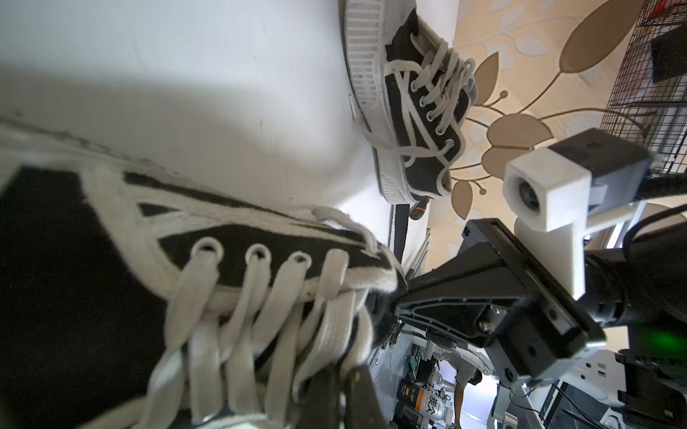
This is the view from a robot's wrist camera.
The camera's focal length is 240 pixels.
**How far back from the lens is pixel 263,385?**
0.070 m

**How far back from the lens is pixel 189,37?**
0.092 m

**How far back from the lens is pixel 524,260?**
0.182 m

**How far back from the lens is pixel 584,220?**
0.140 m

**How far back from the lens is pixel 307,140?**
0.170 m

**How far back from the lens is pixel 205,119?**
0.104 m

